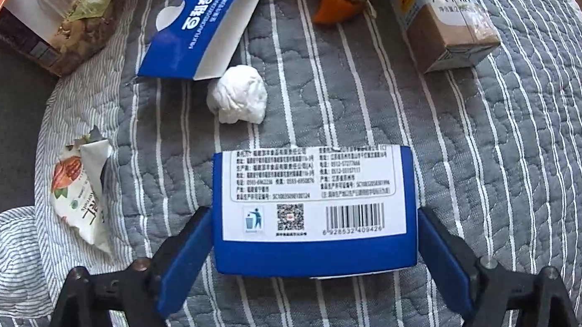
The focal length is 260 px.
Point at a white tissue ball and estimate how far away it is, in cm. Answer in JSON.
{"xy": [237, 96], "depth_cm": 12.8}
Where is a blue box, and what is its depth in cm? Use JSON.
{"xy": [335, 212], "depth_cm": 10.4}
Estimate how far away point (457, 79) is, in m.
0.147
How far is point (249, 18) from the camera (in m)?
0.140
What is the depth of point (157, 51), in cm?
11.8
